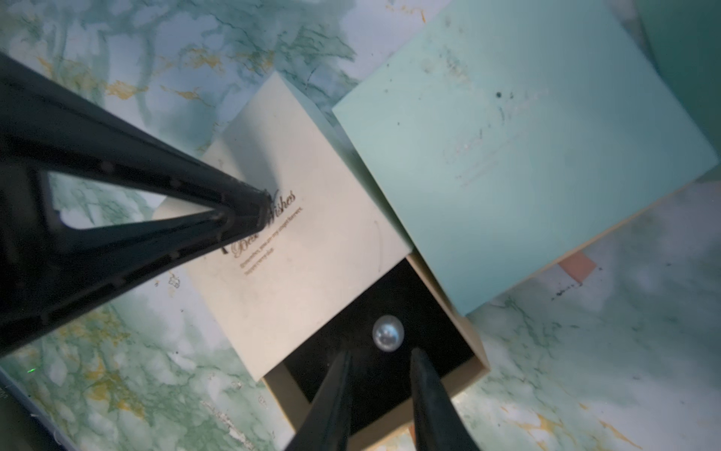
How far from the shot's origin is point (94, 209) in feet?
0.600

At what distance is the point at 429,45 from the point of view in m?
0.095

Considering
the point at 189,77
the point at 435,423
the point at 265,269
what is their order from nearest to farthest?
the point at 435,423
the point at 265,269
the point at 189,77

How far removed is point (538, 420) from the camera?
12.2cm

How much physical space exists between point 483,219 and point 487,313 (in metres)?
0.057

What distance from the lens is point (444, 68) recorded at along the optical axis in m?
0.094

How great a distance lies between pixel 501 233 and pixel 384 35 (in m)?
0.111

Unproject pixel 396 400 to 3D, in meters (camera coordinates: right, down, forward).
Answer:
(0.010, 0.076, 0.114)

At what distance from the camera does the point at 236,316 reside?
117 millimetres

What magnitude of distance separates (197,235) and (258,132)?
0.048m

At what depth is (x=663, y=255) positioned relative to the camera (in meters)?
0.110

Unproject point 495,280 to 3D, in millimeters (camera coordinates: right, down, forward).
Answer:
(44, 20, 92)

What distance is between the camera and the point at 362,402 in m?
0.118

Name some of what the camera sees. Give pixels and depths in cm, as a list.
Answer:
- mint-green box (527,136): 8.9 cm
- cream drawer-style jewelry box (312,234): 10.7 cm

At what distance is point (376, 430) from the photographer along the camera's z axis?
11.1cm

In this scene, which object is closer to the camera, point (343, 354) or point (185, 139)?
point (343, 354)

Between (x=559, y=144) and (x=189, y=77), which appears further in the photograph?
(x=189, y=77)
